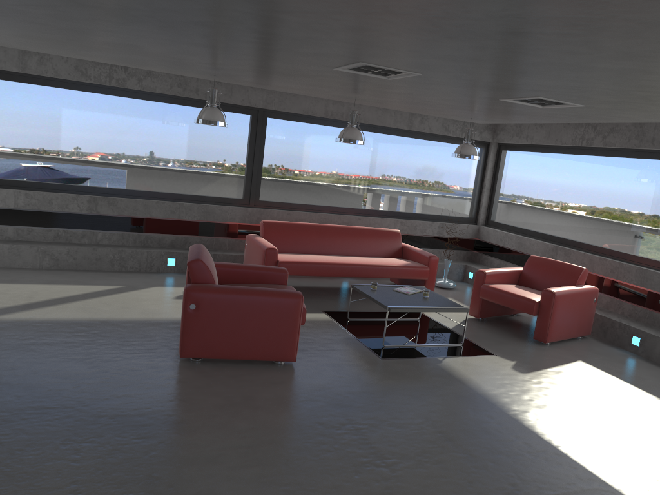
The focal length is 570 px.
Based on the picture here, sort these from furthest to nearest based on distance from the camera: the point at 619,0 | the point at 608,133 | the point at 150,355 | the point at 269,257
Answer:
the point at 608,133 → the point at 269,257 → the point at 150,355 → the point at 619,0

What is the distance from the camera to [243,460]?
3.52m

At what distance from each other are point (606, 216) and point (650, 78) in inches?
185

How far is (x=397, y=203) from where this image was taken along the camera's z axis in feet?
32.1

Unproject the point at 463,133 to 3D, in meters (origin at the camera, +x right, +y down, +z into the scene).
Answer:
(2.30, -1.96, 9.84)

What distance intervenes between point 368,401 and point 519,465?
4.06 feet

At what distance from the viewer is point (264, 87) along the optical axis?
7.22 meters

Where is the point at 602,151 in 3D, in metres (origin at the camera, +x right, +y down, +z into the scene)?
(3.85, -1.35, 8.07)

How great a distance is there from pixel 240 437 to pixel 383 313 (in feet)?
12.3

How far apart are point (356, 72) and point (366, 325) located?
2.96 metres

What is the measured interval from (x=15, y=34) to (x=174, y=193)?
3368mm

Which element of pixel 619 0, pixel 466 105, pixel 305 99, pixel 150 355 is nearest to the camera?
pixel 619 0

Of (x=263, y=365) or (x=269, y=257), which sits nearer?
(x=263, y=365)

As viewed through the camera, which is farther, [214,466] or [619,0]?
[214,466]

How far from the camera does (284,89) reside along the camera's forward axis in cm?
724

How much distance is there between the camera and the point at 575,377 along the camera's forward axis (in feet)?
18.9

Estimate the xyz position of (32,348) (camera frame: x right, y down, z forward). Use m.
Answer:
(-2.52, 0.85, 4.84)

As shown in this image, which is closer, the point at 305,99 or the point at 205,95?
the point at 205,95

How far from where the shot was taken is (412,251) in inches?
337

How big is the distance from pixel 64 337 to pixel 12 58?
407 centimetres

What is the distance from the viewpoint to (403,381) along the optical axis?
5091 millimetres

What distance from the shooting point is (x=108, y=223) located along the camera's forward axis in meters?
7.96

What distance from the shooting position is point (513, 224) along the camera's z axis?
385 inches
